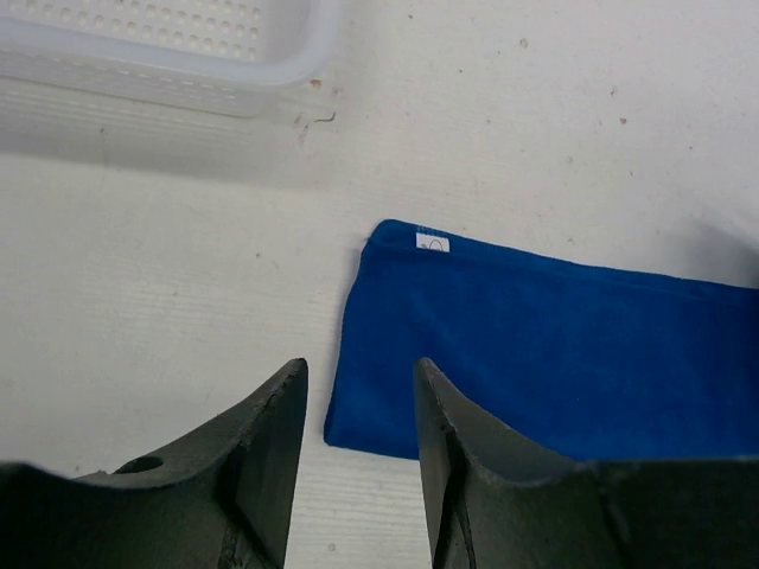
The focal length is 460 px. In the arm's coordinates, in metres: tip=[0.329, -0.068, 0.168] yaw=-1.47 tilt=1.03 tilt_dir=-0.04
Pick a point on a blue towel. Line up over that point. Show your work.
Blue towel: pixel (557, 357)
Spot straight below the gripper: (318, 367)
Offset right in the image ≈ 0.173 m
Offset up in the image ≈ 0.007 m
Image right, in the arm's axes = (cos(yaw), sin(yaw)) = (cos(-1.47), sin(-1.47)) = (0.101, -0.995)
Image up, in the arm's axes = (-sin(yaw), cos(yaw)) = (0.995, 0.101)
Move = offset right × image right + offset up × image up = 0.173 × (0.101, -0.995) + 0.007 × (0.995, 0.101) = (0.024, -0.171) m
Target = tip + move = (0.329, -0.068) + (0.024, -0.171) = (0.353, -0.239) m
Length of the move = √(0.024² + (-0.171)²) = 0.173 m
Lined up before the move (within 0.02 m)? 0.173 ≥ 0.02, so no
